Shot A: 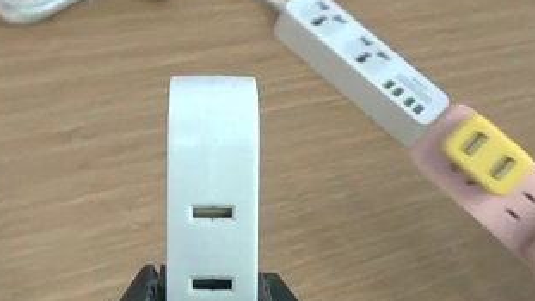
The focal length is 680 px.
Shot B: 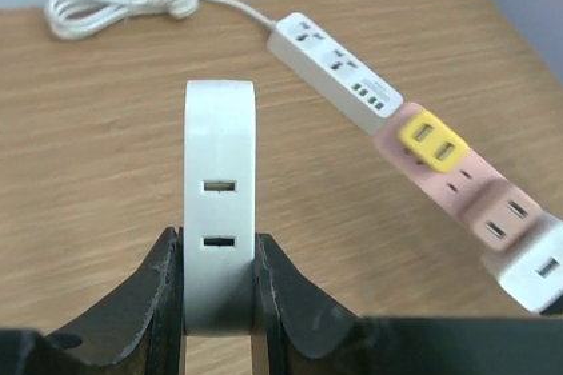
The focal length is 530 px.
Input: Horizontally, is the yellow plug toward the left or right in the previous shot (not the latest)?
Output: right
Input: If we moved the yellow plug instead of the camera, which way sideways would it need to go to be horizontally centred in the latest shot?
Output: left
